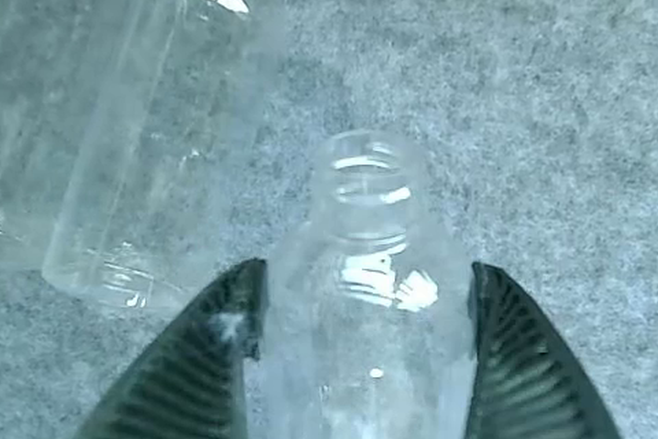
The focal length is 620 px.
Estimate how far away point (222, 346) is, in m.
0.100
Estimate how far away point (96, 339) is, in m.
0.188
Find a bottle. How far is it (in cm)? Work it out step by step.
Location: (140, 228)
Edges: (111, 82), (254, 130)
Size in the image = √((254 - 111)² + (130 - 82)²) = 151 px
Physical size ≈ 4.6 cm
Depth = focal length × physical size / size in the image = 620 × 4.6 / 151 = 18.9 cm
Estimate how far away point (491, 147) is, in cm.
19.6
